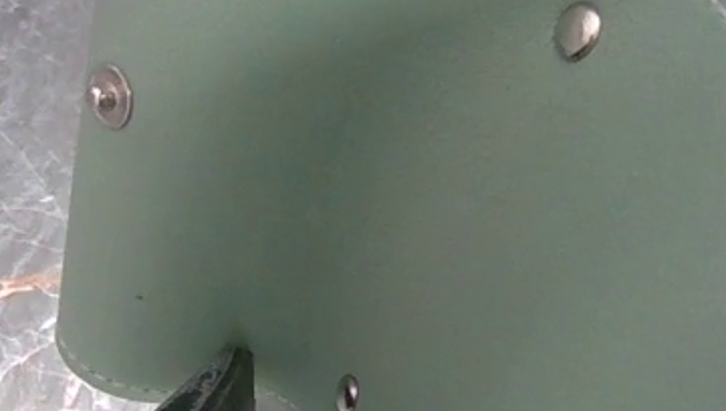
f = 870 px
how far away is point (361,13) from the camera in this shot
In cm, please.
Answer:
Its depth is about 10.8cm.
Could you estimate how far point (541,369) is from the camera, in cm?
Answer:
Its depth is about 8.3cm.
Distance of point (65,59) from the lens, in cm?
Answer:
I'd estimate 27.9cm.
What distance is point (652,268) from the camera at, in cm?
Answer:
Point (652,268) sits about 7.4cm away.
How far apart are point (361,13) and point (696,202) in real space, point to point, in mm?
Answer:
That's roughly 51mm.
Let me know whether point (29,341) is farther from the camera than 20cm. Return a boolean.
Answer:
True
